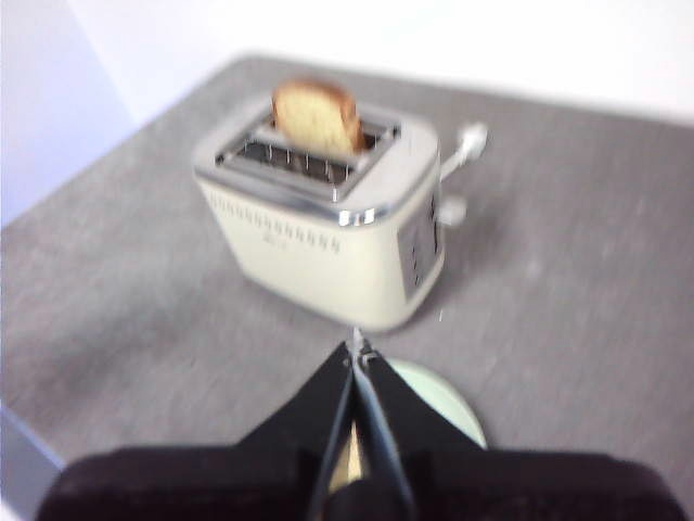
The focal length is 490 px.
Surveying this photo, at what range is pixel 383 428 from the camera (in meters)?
0.089

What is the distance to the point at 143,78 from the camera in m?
1.459

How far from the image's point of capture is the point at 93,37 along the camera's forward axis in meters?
1.472

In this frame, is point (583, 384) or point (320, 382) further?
point (583, 384)

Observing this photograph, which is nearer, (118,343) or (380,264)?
(380,264)

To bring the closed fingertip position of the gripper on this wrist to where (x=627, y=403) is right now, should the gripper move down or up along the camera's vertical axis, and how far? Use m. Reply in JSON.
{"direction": "down", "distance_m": 0.107}

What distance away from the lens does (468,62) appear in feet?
2.743

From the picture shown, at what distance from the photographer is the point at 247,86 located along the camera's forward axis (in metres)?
1.019

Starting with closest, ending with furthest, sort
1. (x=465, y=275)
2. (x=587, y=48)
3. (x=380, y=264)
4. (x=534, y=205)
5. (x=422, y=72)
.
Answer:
(x=380, y=264)
(x=465, y=275)
(x=534, y=205)
(x=587, y=48)
(x=422, y=72)

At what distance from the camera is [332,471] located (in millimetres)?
92

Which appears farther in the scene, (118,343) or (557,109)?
(557,109)

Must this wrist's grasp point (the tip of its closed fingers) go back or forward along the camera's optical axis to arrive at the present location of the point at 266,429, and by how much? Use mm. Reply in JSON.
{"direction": "back", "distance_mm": 49}

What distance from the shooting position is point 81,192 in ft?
2.791

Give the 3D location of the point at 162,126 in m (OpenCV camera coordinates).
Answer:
(-0.379, -0.260, 0.963)

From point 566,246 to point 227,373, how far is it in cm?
42.4

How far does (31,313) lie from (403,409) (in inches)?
28.83

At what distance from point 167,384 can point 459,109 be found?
615 mm

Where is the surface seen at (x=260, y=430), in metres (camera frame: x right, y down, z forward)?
(-0.017, 0.030, 0.085)

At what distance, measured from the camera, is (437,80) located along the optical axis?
89.6cm

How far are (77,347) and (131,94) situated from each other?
3.943ft

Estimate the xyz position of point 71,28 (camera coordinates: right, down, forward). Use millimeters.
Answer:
(-799, -647, 1373)

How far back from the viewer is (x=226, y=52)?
1174 mm

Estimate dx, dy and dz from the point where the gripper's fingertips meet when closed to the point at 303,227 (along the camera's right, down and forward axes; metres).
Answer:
(-0.048, -0.055, 0.316)

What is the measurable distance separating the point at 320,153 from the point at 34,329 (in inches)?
18.18

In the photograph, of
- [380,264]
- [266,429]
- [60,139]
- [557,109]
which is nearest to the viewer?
[266,429]

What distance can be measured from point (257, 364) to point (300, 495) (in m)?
0.509

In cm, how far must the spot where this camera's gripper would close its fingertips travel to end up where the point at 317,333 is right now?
43.8
